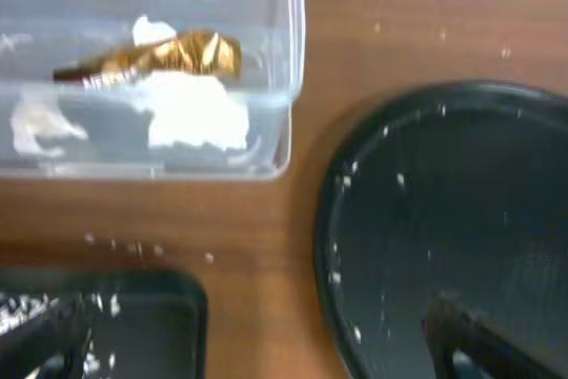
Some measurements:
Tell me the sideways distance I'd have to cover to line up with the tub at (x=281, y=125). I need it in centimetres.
1.9 centimetres to the right.
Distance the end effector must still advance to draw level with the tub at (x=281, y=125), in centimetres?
Around 23.4 centimetres.
